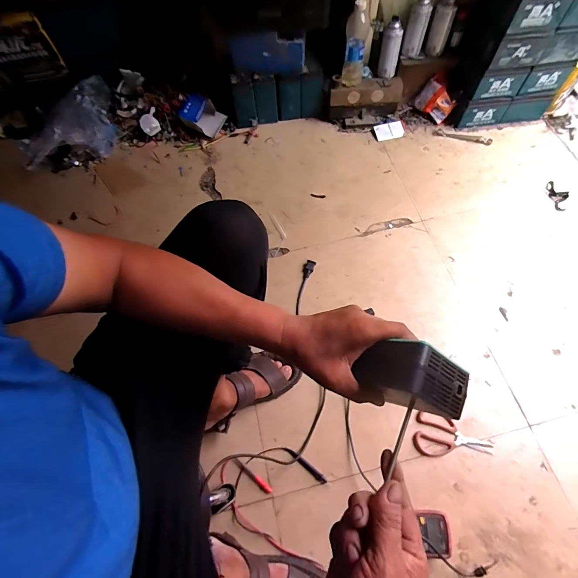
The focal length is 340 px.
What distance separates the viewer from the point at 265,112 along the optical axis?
3.912 feet

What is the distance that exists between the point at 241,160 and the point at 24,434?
1068 millimetres

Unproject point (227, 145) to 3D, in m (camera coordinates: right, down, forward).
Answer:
(-0.215, -0.505, 1.193)

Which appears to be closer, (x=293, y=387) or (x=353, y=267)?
(x=293, y=387)

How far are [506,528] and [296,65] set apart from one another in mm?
1346

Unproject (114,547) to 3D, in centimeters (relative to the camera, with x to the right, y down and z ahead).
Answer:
(-15.8, 23.5, 30.9)

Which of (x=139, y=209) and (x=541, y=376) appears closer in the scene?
(x=541, y=376)

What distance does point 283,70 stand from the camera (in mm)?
1104

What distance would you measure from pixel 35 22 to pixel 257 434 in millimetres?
1353

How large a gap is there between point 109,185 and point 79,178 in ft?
0.33

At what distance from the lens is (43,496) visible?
23.1cm

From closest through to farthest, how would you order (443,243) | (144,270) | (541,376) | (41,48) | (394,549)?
(394,549) → (144,270) → (541,376) → (443,243) → (41,48)

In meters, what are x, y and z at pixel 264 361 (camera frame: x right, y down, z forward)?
(-0.057, 0.172, 0.805)

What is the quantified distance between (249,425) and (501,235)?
0.91 m

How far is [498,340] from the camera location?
0.87 meters

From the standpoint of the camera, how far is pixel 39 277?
27.2 cm

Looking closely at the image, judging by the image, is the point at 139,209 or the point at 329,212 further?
the point at 139,209

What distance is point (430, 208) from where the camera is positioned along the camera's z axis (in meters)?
1.06

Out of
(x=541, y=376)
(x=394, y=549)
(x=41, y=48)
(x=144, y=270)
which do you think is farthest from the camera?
(x=41, y=48)

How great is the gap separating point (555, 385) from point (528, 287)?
0.873 ft

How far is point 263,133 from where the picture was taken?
47.93 inches

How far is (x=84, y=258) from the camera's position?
335mm

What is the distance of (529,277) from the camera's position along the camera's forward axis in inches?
37.69
